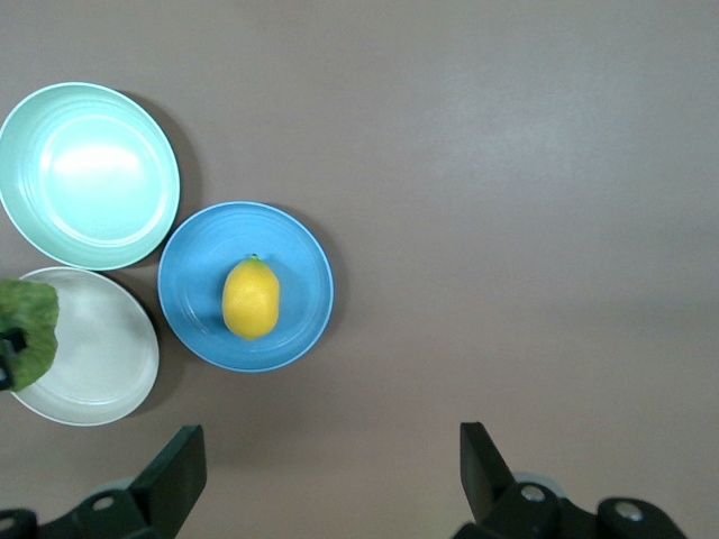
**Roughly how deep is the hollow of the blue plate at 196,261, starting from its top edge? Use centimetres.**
2 cm

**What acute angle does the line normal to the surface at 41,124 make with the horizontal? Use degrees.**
62 degrees

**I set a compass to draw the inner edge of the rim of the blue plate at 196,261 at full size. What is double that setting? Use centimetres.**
19 cm

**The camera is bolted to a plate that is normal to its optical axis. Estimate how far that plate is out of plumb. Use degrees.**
79 degrees

